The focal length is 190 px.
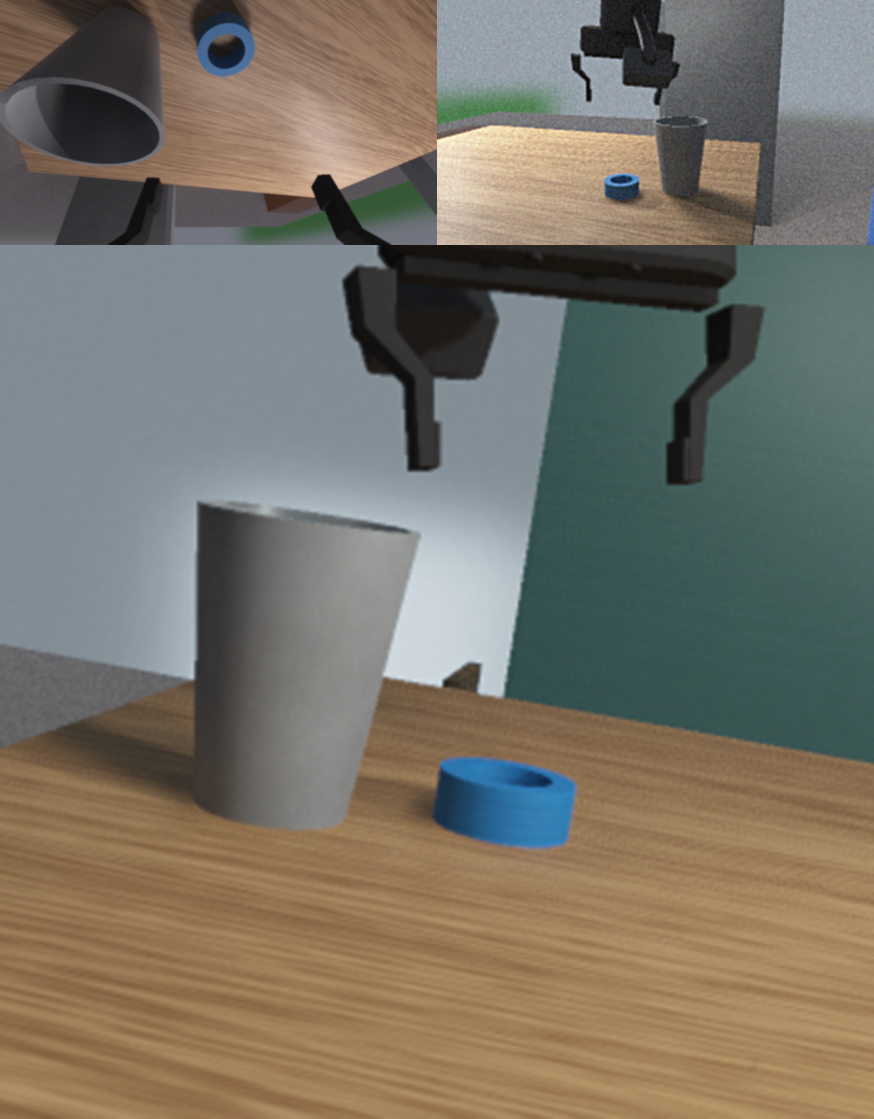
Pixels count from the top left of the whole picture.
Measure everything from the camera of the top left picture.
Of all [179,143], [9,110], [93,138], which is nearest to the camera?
[9,110]

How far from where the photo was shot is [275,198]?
248.0cm

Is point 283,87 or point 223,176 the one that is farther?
point 223,176

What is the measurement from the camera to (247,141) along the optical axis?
31.0cm

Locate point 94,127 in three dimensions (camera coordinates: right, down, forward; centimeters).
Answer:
(-8.8, 0.3, 13.6)

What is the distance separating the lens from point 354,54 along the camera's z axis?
201 millimetres

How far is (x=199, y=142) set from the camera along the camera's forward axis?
297mm

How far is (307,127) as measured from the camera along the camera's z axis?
0.298 meters

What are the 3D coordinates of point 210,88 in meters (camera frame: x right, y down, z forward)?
(-0.009, -0.038, 0.215)

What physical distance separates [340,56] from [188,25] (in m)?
0.157

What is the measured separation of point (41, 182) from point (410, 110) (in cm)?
281.6

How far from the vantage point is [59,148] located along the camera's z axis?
0.116 metres

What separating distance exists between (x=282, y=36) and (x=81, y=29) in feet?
0.507

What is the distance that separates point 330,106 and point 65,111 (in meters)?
0.286

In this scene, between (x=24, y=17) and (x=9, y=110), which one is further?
(x=24, y=17)

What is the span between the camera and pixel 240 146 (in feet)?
1.048

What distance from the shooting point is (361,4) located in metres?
0.162
